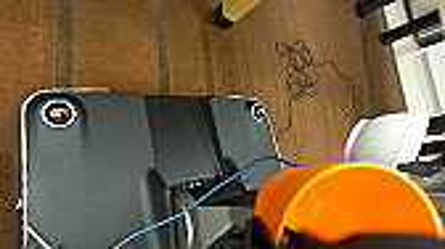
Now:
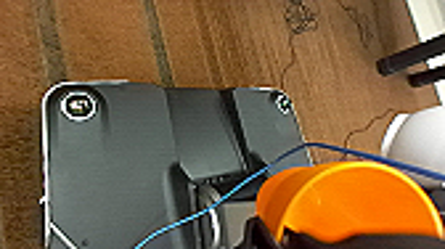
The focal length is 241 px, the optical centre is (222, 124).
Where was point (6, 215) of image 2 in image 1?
out of view
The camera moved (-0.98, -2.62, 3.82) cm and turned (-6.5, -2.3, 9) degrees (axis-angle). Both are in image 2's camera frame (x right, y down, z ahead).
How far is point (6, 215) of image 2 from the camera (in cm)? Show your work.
Same point in image 1: out of view, so can't triangulate
Depth ≈ 56.7 cm
